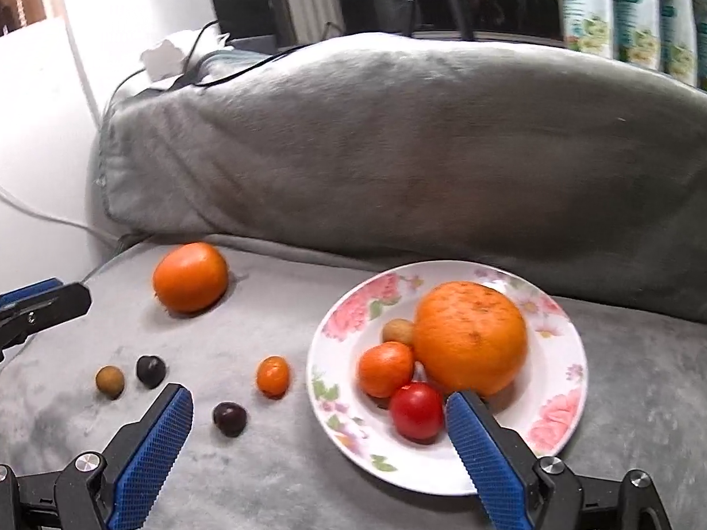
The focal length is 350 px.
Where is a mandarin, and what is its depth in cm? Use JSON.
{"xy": [385, 370], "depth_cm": 20.1}
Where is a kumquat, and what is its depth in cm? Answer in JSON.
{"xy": [273, 376], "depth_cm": 23.5}
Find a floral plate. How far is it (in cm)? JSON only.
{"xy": [559, 421], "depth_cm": 15.2}
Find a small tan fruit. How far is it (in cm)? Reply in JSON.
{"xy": [398, 330], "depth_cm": 23.2}
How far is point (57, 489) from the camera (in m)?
0.054
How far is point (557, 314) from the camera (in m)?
0.201
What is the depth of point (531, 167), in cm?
19.9
